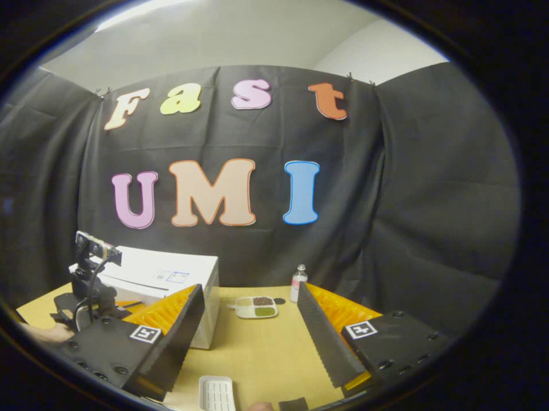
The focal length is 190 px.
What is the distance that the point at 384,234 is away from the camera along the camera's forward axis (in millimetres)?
777

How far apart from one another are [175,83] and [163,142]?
18.31 inches

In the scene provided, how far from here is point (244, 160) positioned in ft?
2.501

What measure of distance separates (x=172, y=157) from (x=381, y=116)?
1.169m

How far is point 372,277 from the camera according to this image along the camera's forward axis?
2.623ft

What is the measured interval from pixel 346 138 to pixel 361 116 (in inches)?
8.43

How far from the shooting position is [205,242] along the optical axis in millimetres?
749

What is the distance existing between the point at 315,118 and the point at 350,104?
29.6 cm

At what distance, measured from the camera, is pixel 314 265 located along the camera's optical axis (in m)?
0.844

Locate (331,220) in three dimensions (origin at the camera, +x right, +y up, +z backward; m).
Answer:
(0.269, -0.079, -0.826)

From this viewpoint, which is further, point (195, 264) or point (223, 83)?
point (223, 83)

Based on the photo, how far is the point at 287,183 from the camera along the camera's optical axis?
799 millimetres

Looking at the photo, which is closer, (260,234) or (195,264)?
(195,264)

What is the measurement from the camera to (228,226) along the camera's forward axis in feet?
2.513

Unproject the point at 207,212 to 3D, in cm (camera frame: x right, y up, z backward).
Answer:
(-28.4, -3.2, -74.4)

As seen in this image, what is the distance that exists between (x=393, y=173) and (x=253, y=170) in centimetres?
69.8

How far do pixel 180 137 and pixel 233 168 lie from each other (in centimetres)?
31.6

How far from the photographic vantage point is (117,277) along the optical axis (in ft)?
1.015

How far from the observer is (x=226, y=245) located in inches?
30.25

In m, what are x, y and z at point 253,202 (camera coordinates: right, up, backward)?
(-0.089, 0.015, -0.779)
